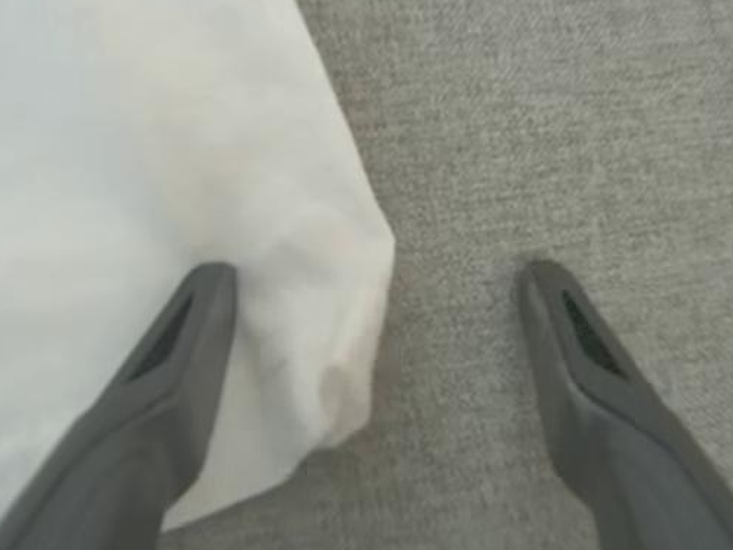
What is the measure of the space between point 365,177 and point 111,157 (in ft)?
0.112

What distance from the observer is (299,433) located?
0.317 ft

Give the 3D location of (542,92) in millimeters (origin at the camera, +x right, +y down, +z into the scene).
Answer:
(27, -28, 107)

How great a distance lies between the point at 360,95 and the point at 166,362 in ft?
0.151

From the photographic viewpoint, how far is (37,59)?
0.098 meters

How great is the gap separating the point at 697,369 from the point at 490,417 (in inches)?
1.28

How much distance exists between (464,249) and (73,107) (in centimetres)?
5.6

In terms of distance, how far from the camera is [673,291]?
0.345ft

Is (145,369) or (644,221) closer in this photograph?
(145,369)

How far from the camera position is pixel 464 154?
0.104 meters

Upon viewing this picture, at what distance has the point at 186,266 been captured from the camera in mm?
98

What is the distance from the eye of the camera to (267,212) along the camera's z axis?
0.325 feet

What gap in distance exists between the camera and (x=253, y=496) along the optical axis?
95 millimetres

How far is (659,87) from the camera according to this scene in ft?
0.359

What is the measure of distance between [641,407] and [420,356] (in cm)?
3.1

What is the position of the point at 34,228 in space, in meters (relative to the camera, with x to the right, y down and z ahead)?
(-0.043, -0.006, 0.095)

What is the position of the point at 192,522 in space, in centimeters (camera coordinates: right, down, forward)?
(-2.2, 3.2, 9.4)

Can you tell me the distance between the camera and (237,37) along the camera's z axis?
101mm
